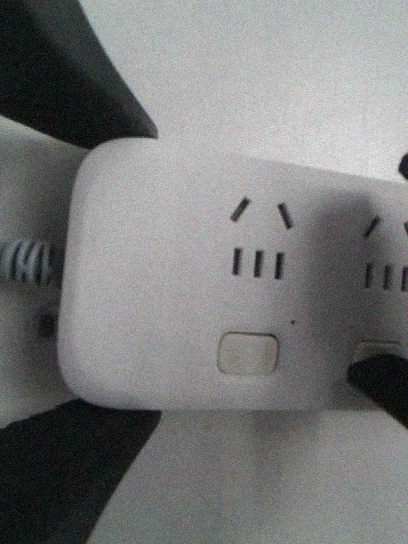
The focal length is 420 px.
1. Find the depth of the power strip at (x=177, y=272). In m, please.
0.108m
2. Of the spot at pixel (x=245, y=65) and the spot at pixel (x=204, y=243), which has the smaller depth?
the spot at pixel (x=204, y=243)
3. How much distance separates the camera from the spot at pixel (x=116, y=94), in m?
0.095m
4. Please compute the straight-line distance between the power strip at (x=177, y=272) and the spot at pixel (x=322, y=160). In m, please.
0.081m
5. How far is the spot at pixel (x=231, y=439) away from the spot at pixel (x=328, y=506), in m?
0.048m
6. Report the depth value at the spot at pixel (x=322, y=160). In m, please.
0.157m
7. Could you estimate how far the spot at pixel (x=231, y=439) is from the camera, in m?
0.149m
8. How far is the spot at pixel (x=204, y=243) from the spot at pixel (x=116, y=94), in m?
0.040m
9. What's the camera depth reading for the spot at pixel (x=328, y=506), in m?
0.160m
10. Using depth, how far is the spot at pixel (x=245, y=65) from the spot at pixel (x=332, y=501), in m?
0.163m
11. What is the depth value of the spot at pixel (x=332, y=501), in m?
0.160m
